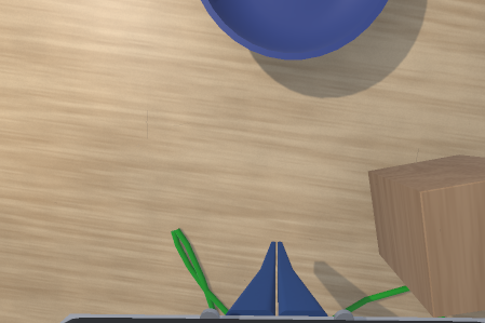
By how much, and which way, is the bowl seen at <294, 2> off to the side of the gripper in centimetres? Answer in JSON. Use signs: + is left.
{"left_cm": -0.9}

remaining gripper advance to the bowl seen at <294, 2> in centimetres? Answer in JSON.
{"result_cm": 2.6}

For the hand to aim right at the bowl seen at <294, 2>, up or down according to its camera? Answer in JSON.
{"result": "up"}

